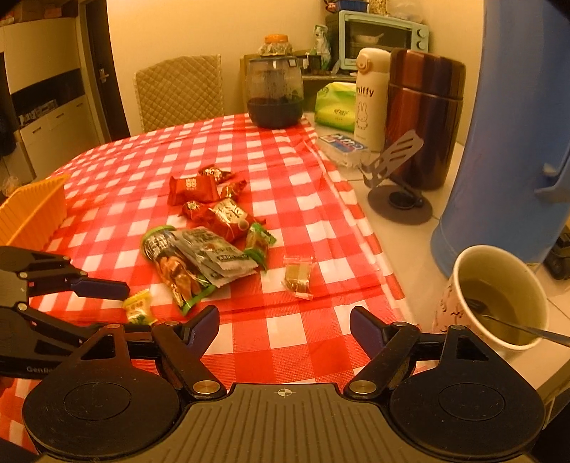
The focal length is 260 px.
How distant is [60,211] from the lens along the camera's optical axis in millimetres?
321

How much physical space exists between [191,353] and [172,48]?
1559 millimetres

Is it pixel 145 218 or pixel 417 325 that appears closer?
pixel 417 325

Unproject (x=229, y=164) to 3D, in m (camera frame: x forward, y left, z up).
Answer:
(0.416, 0.089, 0.134)

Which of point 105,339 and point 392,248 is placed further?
point 392,248

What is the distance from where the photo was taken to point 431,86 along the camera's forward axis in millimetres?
254

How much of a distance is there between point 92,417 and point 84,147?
3.35 metres

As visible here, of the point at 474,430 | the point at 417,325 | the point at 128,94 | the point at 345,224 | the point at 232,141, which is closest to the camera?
the point at 474,430

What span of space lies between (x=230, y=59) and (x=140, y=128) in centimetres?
66.3

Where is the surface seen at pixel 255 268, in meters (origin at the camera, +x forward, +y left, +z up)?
(0.251, 0.028, -0.021)

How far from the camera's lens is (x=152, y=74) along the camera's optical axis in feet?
3.10

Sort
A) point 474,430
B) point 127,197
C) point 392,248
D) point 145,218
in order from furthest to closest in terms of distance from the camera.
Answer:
point 127,197, point 145,218, point 392,248, point 474,430

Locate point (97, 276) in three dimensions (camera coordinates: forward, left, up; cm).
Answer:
(24.8, 21.3, -3.4)

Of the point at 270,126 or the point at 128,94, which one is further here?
the point at 128,94

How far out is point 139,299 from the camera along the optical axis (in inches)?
8.42

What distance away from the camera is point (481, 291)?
16.5 centimetres

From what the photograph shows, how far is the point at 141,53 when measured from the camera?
1.01 meters

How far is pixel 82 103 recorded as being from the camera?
6.734 ft

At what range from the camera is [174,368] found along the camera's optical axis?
6.4cm

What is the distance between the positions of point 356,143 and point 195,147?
31.0 centimetres

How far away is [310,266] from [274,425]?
196mm

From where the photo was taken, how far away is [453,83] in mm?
239

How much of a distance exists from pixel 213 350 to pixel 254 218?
14.7cm
